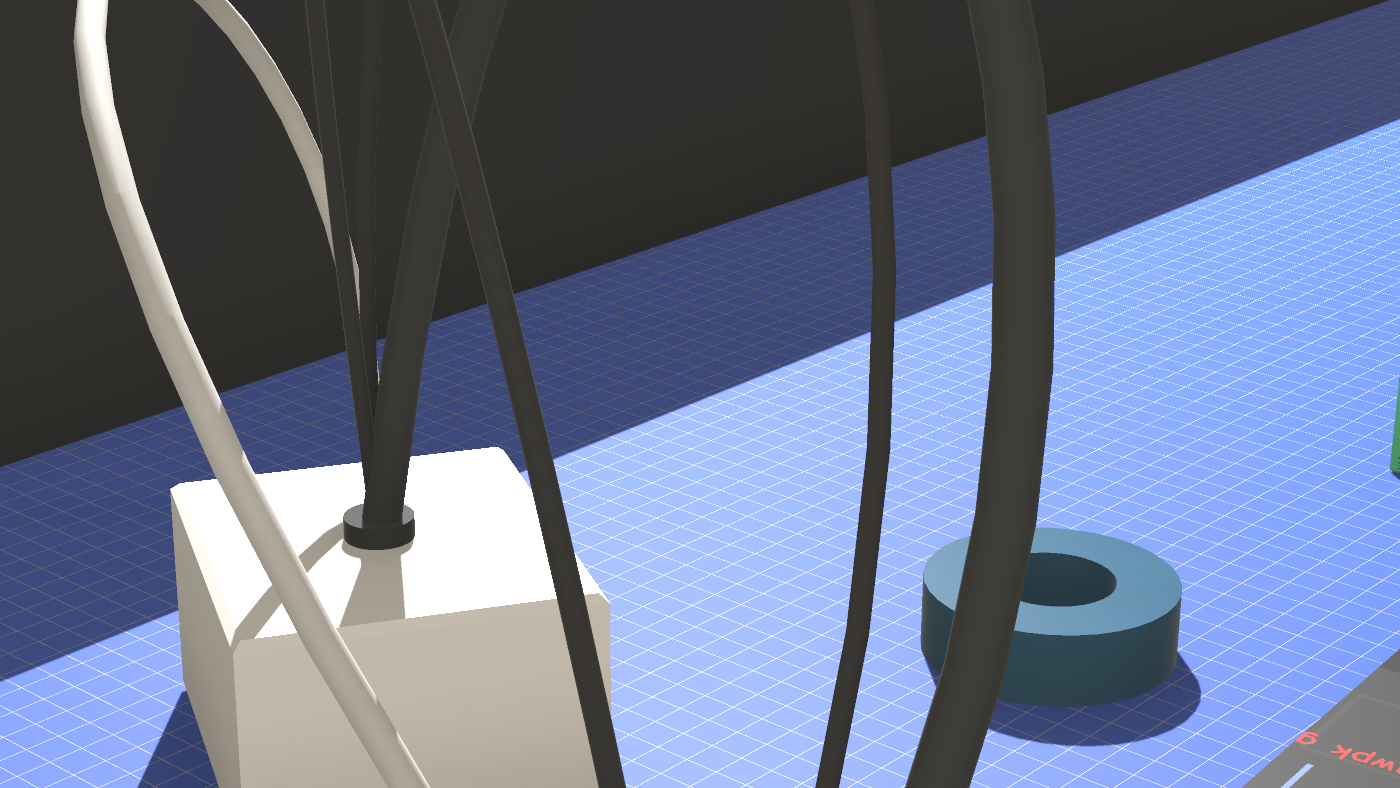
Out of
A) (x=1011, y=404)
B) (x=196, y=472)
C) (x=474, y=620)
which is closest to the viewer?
(x=1011, y=404)

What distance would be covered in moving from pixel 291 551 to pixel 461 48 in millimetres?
170

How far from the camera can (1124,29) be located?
1238 millimetres

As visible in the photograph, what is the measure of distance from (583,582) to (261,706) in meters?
0.074

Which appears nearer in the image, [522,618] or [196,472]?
[522,618]

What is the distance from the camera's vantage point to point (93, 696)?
0.654 meters

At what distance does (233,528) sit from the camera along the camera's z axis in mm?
614

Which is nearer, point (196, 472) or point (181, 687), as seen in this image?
point (181, 687)

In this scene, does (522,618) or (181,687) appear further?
(181,687)

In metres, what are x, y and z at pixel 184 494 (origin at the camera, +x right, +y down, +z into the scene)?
(-0.120, 0.023, 0.632)

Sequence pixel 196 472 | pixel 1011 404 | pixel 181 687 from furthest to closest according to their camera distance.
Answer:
pixel 196 472 → pixel 181 687 → pixel 1011 404

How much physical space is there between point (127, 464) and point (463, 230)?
192 mm

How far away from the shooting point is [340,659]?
38.6cm

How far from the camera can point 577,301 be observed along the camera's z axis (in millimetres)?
930

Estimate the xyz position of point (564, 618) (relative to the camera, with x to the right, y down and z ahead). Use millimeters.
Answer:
(-18, 29, 356)

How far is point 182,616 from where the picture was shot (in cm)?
64.4

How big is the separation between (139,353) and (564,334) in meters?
0.139

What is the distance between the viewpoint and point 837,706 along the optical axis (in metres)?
0.400

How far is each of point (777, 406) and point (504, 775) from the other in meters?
0.269

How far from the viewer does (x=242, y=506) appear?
388 millimetres

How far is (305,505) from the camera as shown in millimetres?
627

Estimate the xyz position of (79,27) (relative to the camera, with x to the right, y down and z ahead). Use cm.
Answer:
(-10.0, -5.9, 44.0)

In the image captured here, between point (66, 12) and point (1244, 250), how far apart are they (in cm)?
43.2
